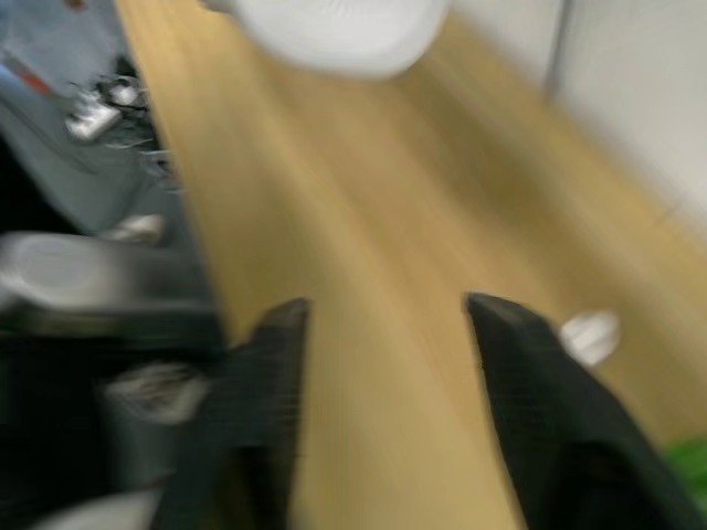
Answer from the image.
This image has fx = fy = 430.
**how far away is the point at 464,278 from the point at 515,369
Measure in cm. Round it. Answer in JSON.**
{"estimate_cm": 20}

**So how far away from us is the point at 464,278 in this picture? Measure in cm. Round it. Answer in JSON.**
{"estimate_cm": 27}

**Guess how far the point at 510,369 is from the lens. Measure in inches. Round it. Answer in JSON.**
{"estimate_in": 3}

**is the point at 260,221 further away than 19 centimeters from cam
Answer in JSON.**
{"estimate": true}

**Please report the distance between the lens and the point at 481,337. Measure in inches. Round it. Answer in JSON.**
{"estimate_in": 4}

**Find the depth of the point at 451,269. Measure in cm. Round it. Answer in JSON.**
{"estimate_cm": 27}

